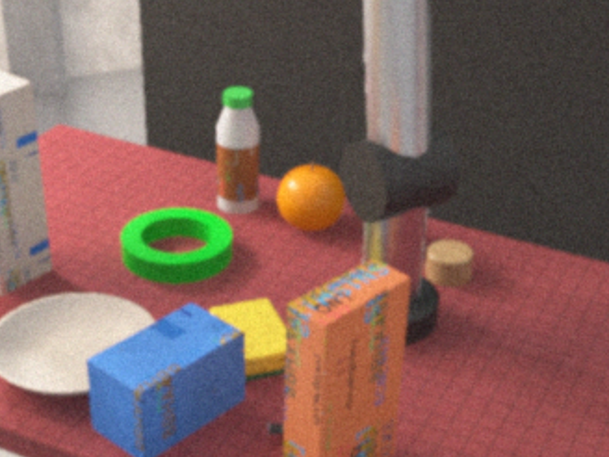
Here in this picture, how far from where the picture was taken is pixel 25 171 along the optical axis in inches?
43.31

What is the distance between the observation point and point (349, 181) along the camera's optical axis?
1.029m

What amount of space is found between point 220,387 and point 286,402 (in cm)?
11.7

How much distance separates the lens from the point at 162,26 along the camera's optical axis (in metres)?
1.601

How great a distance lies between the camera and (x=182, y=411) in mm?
932

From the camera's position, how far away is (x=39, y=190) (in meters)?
1.124

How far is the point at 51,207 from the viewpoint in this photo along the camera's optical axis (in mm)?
1286

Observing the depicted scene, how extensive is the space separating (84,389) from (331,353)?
256 mm

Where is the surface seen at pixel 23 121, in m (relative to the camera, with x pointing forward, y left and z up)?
(1.078, 0.264, 0.099)

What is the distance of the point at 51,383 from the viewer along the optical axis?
1.001m

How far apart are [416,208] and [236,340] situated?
0.204 m

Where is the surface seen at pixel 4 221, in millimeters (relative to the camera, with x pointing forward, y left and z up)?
(1098, 288, 6)

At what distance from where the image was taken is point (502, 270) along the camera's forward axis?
1.196m

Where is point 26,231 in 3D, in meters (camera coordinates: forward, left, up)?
(1.127, 0.274, -0.003)

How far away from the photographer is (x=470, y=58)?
1.416m
